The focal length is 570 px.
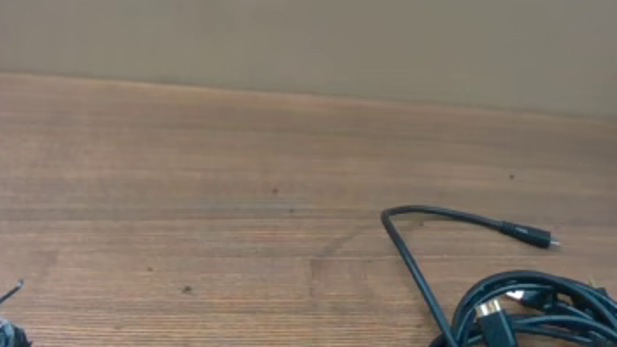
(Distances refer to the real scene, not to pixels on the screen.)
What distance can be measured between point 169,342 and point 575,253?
1.026 feet

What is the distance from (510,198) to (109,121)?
1.207 ft

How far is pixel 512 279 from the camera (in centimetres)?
36.1

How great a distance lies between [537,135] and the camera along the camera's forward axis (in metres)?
0.622

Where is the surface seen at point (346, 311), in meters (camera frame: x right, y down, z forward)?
(0.023, 0.085, 0.355)

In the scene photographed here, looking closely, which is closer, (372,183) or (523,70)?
(372,183)

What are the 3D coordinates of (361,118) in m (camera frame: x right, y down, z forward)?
(0.057, -0.058, 0.601)

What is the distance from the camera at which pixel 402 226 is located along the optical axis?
440 millimetres

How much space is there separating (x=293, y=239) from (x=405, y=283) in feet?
0.277

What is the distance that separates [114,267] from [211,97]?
27.3 cm

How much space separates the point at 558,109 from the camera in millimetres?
686

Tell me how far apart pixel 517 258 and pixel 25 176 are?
0.377m

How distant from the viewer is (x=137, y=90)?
1.930 ft

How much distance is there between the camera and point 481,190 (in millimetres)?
504

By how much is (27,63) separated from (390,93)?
391 mm

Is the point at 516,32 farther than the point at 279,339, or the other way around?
the point at 516,32

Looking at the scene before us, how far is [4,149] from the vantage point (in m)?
0.459

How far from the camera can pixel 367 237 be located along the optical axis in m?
0.423

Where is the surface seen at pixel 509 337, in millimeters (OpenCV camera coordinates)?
(111, 91, 315)

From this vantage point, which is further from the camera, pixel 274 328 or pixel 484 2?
pixel 484 2

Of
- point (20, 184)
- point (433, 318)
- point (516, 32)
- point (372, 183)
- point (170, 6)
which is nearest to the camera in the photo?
point (433, 318)

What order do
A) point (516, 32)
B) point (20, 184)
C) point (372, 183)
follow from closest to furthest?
point (20, 184) < point (372, 183) < point (516, 32)

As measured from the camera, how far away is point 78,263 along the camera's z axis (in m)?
0.360
